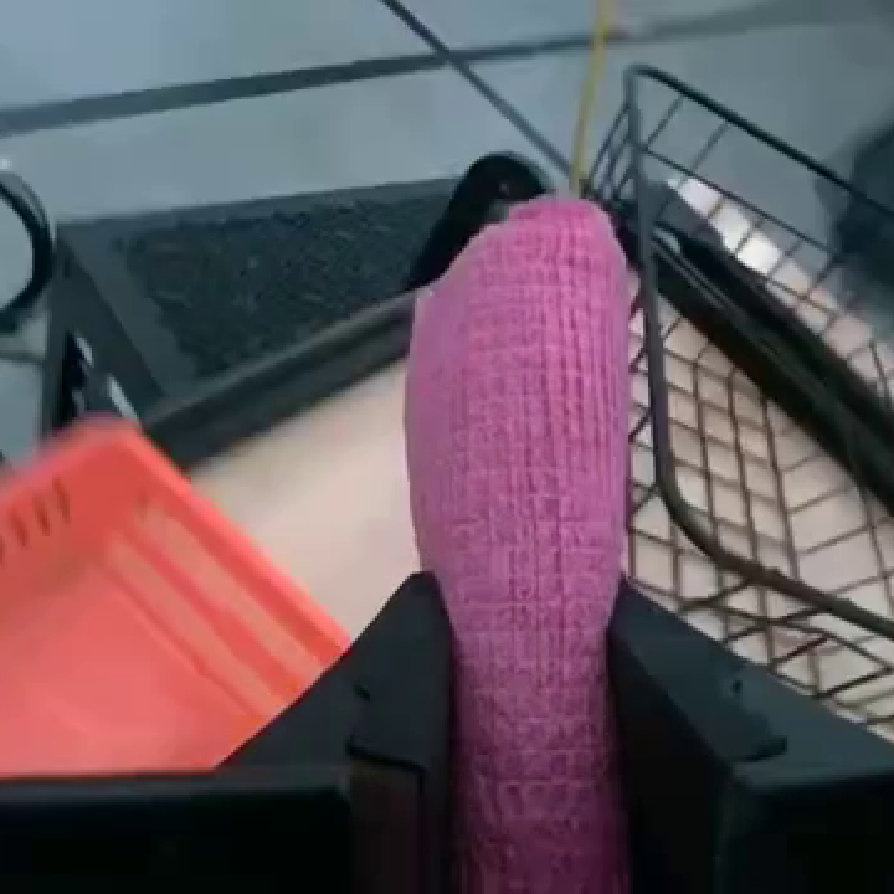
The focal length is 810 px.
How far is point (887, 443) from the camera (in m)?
0.477
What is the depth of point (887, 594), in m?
0.414
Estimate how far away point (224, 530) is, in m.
0.225
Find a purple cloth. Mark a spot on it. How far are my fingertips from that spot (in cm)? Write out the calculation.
Where the fingertips would meet: at (510, 596), depth ~ 11.0 cm
Purple cloth: at (520, 326), depth ~ 8.9 cm
Ahead = object depth - fingertip depth = 8.9 - 11.0 = -2.1 cm
Right of the fingertips ~ -0.1 cm
Down from the fingertips ~ -3.3 cm
Distance = sqrt(ahead**2 + right**2 + down**2) = sqrt((-2.1)**2 + (-0.1)**2 + (-3.3)**2) = 3.9 cm
